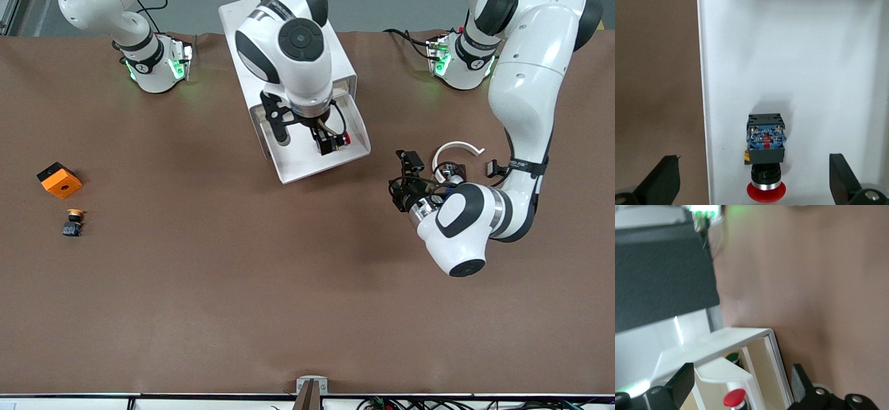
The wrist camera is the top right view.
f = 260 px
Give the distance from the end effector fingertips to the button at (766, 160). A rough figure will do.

It's 3 inches.

